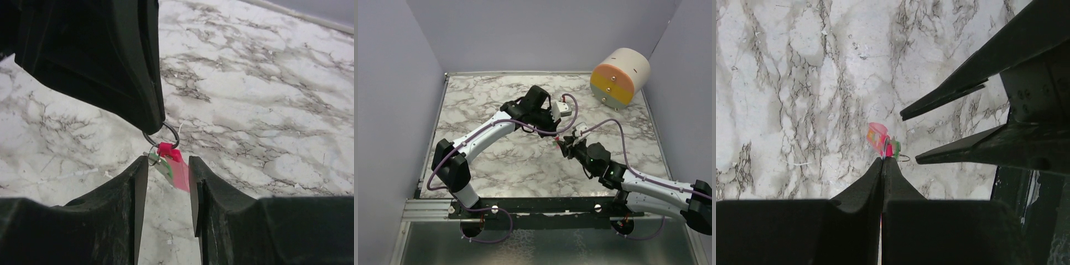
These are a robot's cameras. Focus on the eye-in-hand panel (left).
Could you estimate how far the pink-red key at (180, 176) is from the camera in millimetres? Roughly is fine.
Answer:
~207 mm.
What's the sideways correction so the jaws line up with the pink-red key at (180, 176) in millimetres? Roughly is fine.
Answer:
Right: 9 mm.
